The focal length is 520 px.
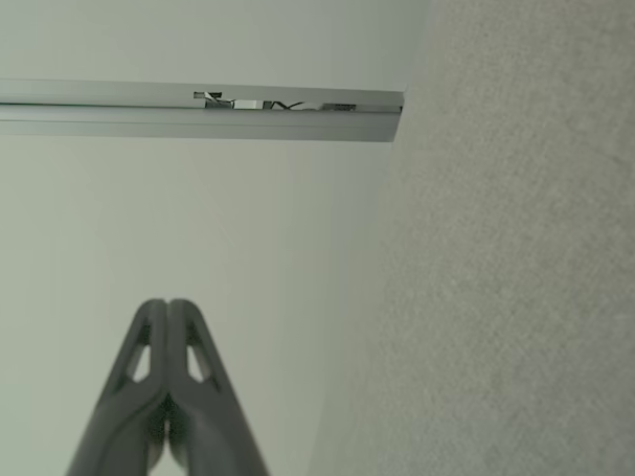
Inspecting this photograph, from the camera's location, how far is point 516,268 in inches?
9.68

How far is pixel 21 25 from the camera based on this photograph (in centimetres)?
56.6

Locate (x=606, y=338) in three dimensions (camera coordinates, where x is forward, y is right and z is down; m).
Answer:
(0.198, 0.095, 0.035)

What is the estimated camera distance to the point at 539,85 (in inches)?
9.63

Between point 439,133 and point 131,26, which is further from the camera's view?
point 131,26

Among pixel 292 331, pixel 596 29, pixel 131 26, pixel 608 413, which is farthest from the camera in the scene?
pixel 292 331

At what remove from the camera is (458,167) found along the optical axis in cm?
30.5

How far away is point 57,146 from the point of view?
0.64 meters

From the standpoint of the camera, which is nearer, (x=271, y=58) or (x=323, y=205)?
(x=271, y=58)

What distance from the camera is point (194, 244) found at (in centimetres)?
75.2

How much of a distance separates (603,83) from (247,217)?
0.57 m

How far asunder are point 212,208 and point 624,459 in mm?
608

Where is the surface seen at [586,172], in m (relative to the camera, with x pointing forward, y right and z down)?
(0.214, 0.093, -0.023)

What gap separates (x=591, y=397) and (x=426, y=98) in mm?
218

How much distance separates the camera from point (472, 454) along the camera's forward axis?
265mm

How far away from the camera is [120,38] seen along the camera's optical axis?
60.0 centimetres

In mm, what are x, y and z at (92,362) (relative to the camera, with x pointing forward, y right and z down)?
(832, -390, 218)

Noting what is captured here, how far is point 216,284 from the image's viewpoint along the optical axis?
0.80 meters

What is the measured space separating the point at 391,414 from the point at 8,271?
641 millimetres

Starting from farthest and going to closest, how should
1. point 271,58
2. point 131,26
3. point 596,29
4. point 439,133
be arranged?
1. point 271,58
2. point 131,26
3. point 439,133
4. point 596,29

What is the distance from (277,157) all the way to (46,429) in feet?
2.31

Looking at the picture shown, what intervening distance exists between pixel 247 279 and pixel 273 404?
0.960 feet

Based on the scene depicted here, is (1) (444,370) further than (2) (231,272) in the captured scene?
No
